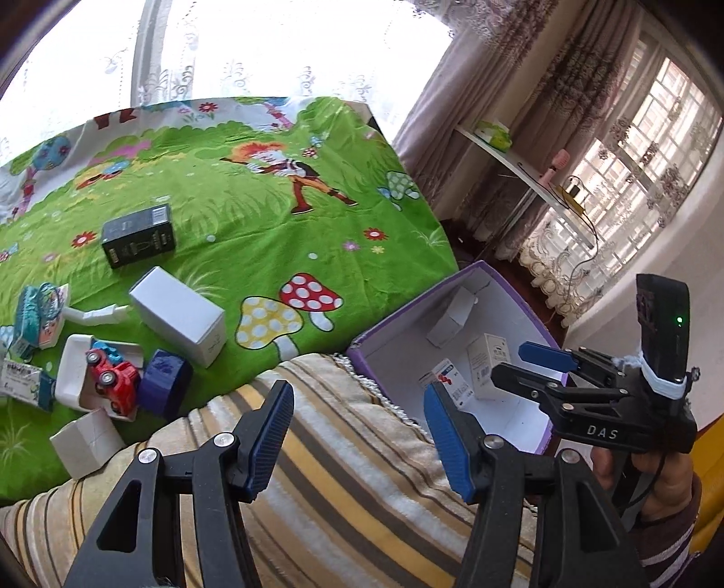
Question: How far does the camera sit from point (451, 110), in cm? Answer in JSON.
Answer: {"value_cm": 75.6}

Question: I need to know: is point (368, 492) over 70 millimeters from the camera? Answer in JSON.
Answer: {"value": true}

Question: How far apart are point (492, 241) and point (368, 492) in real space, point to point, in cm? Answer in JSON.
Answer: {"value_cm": 138.9}

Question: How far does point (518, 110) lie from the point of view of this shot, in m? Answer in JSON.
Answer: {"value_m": 0.984}

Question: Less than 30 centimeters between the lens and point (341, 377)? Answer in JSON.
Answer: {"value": true}

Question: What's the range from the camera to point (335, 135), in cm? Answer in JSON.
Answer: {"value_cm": 46.5}

